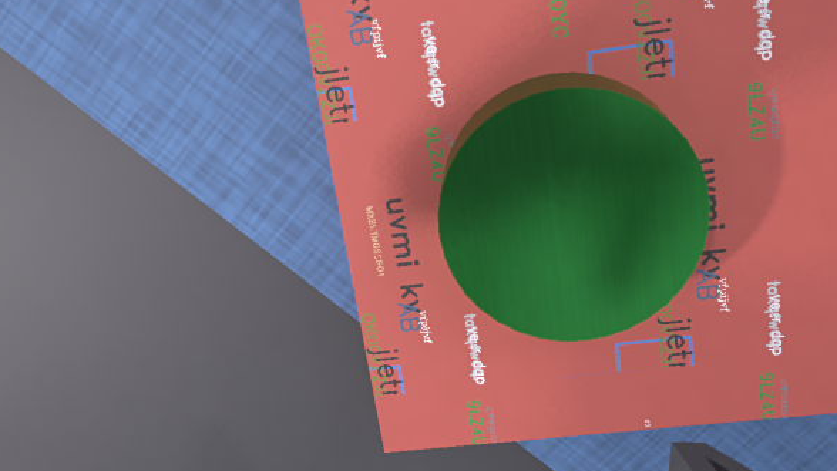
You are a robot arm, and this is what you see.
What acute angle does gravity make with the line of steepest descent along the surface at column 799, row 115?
90 deg
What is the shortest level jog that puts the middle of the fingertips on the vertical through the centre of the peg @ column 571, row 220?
5 cm
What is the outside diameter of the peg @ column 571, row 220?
5 cm
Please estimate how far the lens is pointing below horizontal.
70 deg
